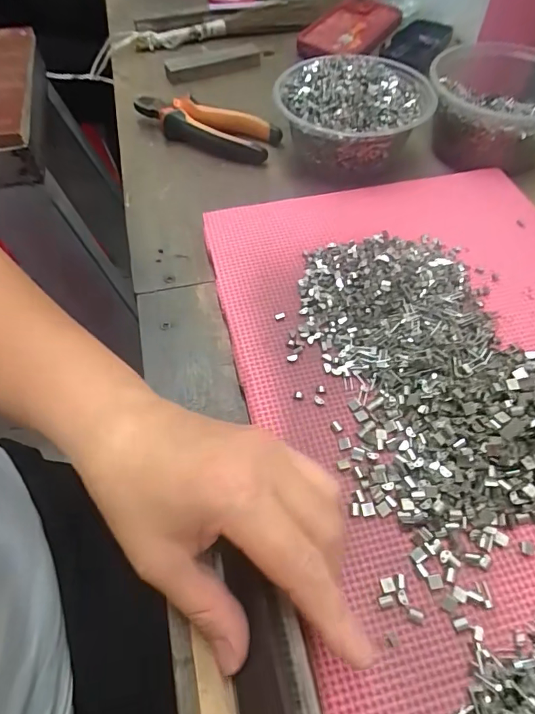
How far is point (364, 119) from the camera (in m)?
0.373
